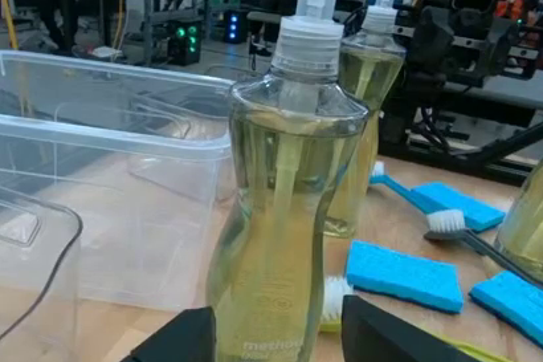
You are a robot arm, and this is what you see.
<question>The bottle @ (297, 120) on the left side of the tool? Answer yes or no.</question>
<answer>no</answer>
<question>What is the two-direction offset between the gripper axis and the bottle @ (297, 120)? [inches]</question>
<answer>right: 0.6 in, then up: 1.6 in</answer>
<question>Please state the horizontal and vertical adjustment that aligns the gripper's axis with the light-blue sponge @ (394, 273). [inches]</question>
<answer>right: 5.4 in, then down: 4.4 in</answer>
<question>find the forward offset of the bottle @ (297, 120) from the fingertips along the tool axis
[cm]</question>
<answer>roughly 8.0 cm</answer>
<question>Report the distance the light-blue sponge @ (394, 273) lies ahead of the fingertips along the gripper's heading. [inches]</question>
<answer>roughly 10.5 in</answer>
